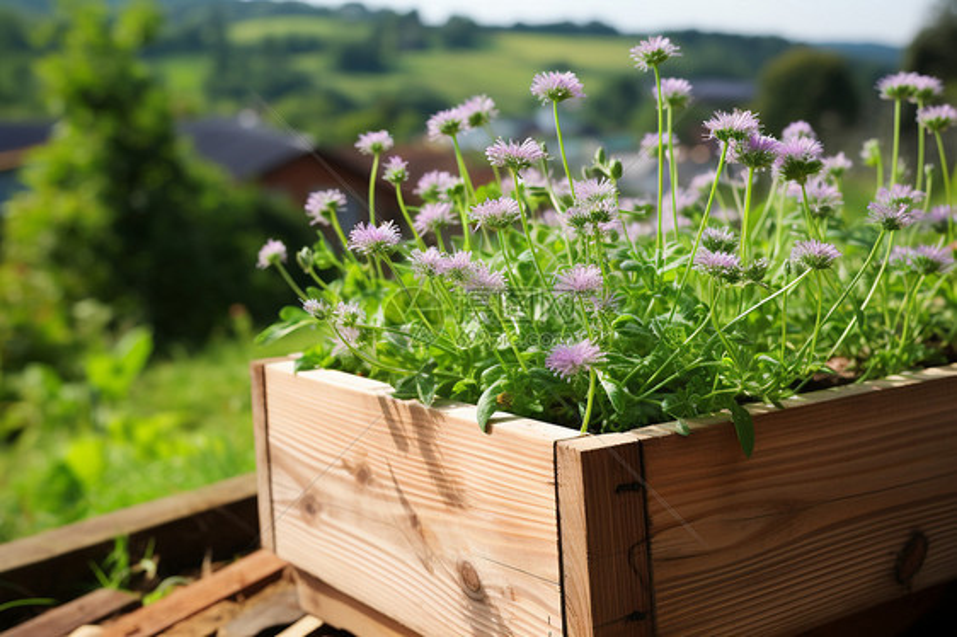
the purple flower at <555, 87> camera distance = 118.3 cm
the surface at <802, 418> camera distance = 121.5 cm
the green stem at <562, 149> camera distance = 123.3 cm
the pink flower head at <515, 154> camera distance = 117.1 cm
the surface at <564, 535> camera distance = 111.2 cm
